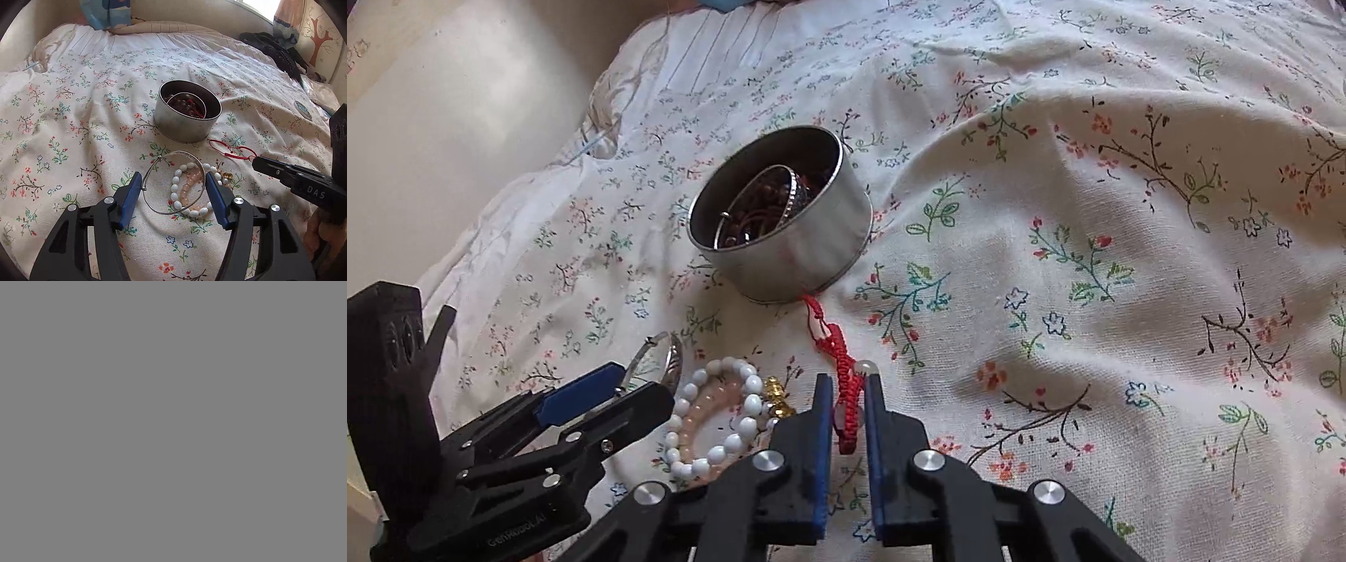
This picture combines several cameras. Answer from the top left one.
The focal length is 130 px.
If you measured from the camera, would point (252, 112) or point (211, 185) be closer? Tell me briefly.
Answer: Comparing point (252, 112) with point (211, 185), the nearer to the camera is point (211, 185).
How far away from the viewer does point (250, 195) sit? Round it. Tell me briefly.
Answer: Along the camera's viewing axis, point (250, 195) is 14 centimeters out.
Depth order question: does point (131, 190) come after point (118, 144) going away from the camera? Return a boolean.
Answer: false
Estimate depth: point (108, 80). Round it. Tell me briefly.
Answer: The estimated depth of point (108, 80) from the camera is 24 centimeters.
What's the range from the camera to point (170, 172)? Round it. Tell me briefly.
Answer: In camera coordinates, point (170, 172) has a depth of 16 centimeters.
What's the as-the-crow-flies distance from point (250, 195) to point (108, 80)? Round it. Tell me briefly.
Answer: distance from point (250, 195) to point (108, 80) is roughly 33 centimeters
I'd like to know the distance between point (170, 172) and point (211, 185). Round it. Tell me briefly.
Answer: The vector from point (170, 172) to point (211, 185) has a length of 7 centimeters.
